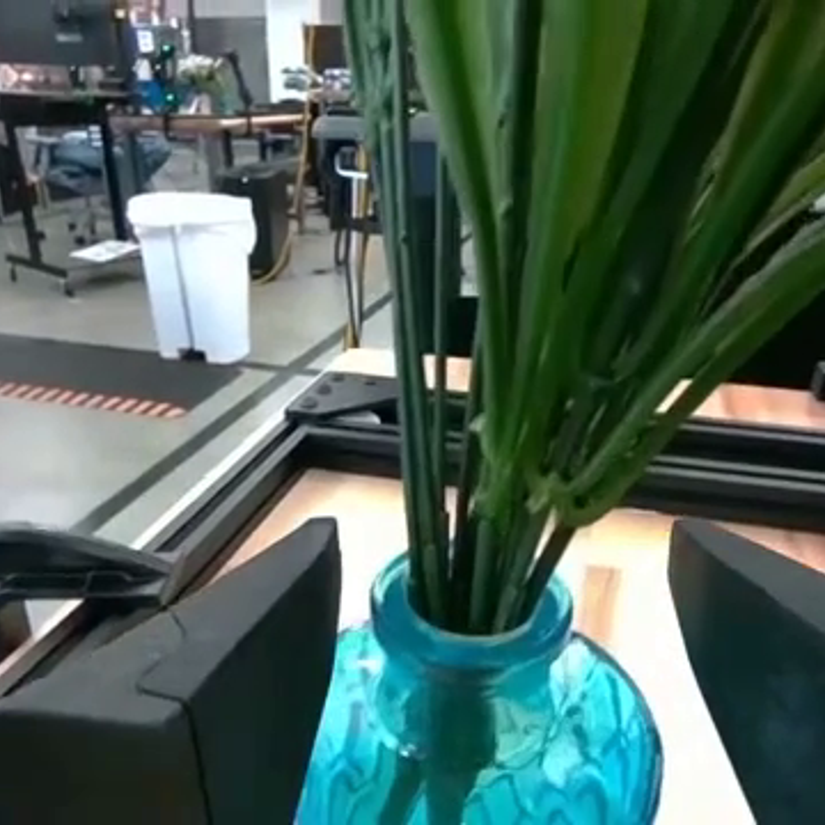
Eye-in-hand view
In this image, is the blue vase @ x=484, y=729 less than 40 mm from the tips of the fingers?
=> yes
